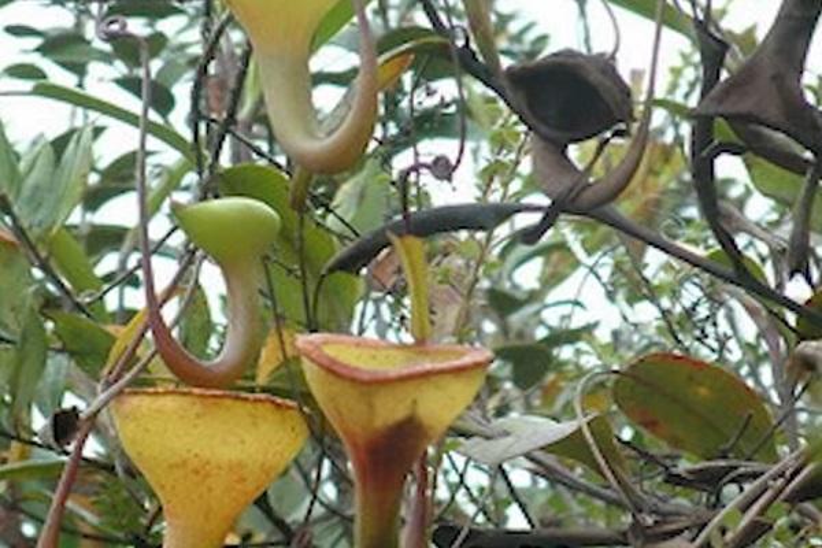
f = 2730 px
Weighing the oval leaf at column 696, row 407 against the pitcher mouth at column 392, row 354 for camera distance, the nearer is the pitcher mouth.
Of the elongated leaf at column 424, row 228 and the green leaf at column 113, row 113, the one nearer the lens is the elongated leaf.
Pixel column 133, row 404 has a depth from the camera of 85.4 cm.
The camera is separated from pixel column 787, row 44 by 87.5 cm.
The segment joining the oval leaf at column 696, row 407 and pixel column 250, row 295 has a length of 24.5 cm.
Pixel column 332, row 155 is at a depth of 83.0 cm.
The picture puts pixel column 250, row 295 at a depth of 87.1 cm.
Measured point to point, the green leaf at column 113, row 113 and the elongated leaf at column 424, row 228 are 22.1 cm apart.
